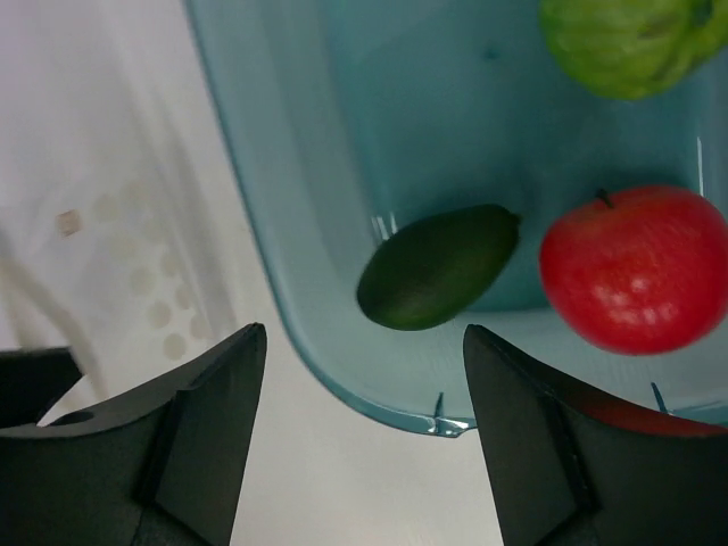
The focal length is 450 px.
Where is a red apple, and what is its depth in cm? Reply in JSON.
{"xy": [633, 264], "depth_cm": 17.7}
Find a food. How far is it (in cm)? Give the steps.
Pixel: (428, 272)
Edge pixels: (368, 316), (509, 212)
Size in pixels = sqrt((509 - 368)**2 + (316 - 212)**2) = 175 px
Physical size ~ 9.7 cm
Distance from the camera = focal length * physical size / size in pixels = 450 * 9.7 / 175 = 24.9 cm
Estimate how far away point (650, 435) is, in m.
0.055
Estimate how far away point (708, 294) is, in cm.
17.4
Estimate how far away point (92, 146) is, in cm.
37.9
